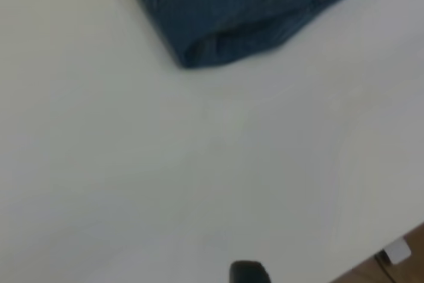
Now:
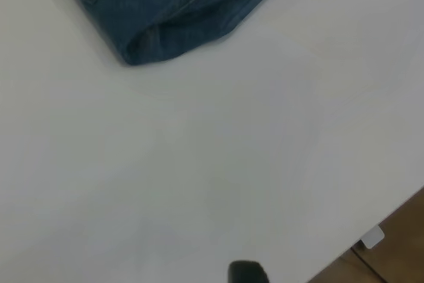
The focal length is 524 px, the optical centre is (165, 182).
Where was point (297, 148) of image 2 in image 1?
[335, 158]
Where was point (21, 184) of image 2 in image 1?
[79, 169]
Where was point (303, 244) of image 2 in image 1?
[333, 247]
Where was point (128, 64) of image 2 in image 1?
[184, 67]
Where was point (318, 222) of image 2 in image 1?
[348, 228]
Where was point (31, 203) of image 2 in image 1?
[87, 187]
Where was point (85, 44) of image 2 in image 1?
[146, 46]
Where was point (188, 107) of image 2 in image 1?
[236, 112]
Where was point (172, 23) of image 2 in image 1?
[227, 33]
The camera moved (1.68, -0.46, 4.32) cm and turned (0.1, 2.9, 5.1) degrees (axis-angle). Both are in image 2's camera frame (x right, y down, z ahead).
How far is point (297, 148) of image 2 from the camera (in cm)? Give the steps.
Match in image 1: (335, 158)
Lens distortion: small
Without the rotation = (335, 158) rotated by (-0.1, -2.9, -5.1) degrees = (303, 146)
Disparity in x = 303 - 297 = 6 px, too small to triangulate
Estimated depth ≈ 48.5 cm
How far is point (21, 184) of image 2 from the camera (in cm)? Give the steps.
Match in image 1: (79, 169)
Lens distortion: small
Without the rotation = (79, 169) rotated by (-0.1, -2.9, -5.1) degrees = (51, 179)
Disparity in x = 51 - 21 = 30 px
Pixels from centre = 51 - 165 = -114 px
Depth = (focal length · move right - pixels from centre · move ahead) / disparity = (524 · 1.68 - (-114) · 4.32) / 30 = (880.32 - (-492.48)) / 30 = 1372.8 / 30 = 45.8 cm
